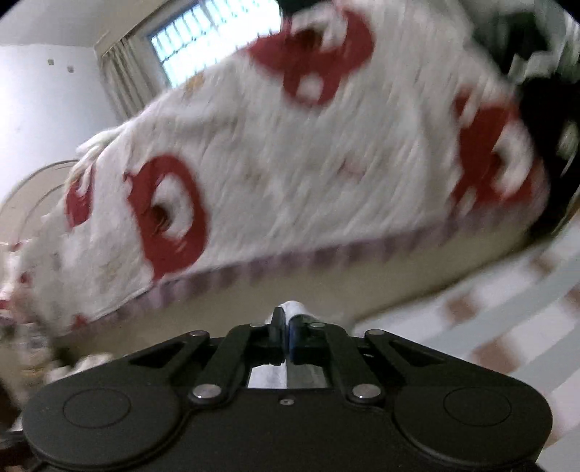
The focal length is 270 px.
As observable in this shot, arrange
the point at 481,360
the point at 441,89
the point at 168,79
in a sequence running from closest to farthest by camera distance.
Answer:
the point at 481,360 < the point at 441,89 < the point at 168,79

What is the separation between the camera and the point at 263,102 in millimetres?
372

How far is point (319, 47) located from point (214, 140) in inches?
9.07

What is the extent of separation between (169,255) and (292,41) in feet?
1.399

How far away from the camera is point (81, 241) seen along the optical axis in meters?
0.528

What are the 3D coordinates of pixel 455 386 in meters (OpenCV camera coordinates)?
(0.043, 0.034, 0.052)

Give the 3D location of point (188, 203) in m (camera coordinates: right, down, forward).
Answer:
(-0.171, -0.086, 0.448)

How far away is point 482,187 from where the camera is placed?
0.360 m

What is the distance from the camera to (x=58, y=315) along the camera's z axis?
64.9 centimetres

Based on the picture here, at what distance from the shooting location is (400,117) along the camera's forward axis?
34.5 cm

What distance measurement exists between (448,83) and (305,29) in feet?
0.803

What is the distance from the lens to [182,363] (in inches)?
2.70

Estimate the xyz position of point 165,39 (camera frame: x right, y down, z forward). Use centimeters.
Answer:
(-125.0, -222.7, 194.5)

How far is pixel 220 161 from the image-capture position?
414 millimetres

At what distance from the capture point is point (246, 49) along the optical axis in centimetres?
35.0

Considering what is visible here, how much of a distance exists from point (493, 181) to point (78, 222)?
0.890 metres

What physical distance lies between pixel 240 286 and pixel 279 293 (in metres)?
0.076

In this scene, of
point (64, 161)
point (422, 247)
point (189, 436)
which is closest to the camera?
point (189, 436)

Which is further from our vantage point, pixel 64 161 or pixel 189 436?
pixel 64 161

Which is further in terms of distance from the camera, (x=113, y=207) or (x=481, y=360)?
(x=113, y=207)

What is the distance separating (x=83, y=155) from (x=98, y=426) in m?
0.725

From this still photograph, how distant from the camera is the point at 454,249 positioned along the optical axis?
1.392ft

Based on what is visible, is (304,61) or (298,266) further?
(298,266)
